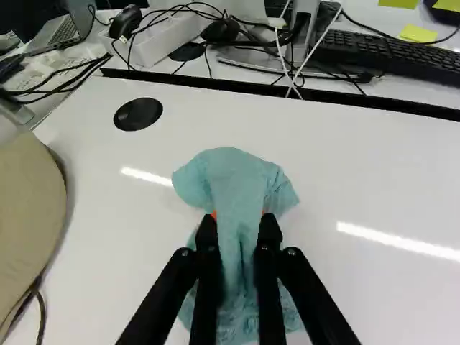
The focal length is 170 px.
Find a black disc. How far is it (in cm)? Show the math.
Location: (139, 113)
Endpoints: (113, 122), (162, 106)
Apparent size = sqrt((162 - 113)**2 + (122 - 106)**2) = 52 px
Real size ~ 8.8 cm
Depth = focal length * real size / apparent size = 170 * 8.8 / 52 = 28.8 cm
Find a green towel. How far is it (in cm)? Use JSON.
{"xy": [236, 180], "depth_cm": 15.0}
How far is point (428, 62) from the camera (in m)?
0.288
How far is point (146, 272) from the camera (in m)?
0.179
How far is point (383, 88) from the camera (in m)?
0.303
